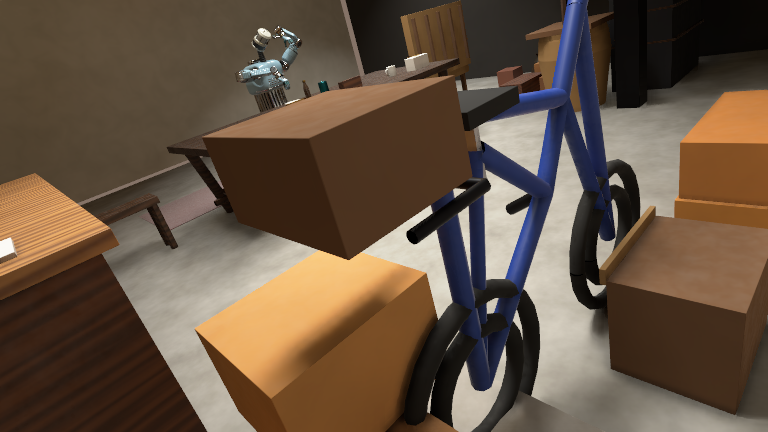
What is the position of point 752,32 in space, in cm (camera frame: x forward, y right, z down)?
(473.2, 404.5, -201.4)

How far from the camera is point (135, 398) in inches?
48.15

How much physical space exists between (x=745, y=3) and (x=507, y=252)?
15.386 feet

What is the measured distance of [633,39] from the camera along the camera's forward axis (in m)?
3.803

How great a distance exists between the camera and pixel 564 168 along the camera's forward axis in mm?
3197

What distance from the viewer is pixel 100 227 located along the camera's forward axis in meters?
1.097

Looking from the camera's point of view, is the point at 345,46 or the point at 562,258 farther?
the point at 345,46

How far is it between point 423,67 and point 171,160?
5.114 meters

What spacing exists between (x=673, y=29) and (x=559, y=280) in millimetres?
3521

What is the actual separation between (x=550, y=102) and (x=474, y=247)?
1.590 ft

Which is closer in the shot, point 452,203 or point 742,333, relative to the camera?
point 452,203

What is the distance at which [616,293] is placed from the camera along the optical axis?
4.500 feet

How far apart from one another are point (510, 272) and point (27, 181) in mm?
2551

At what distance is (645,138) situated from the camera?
3.325m

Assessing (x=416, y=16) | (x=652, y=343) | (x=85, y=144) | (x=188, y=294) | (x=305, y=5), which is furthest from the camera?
(x=305, y=5)

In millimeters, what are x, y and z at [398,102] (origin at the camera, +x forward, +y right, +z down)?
(626, 21, -165)

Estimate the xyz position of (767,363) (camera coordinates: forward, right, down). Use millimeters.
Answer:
(1398, 1244, 478)

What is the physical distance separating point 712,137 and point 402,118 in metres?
1.738

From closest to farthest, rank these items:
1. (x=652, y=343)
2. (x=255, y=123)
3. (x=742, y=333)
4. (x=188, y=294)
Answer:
1. (x=255, y=123)
2. (x=742, y=333)
3. (x=652, y=343)
4. (x=188, y=294)

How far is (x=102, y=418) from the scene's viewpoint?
1173 millimetres

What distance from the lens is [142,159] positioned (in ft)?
23.330

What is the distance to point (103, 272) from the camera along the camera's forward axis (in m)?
1.127

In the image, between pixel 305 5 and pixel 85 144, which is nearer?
pixel 85 144
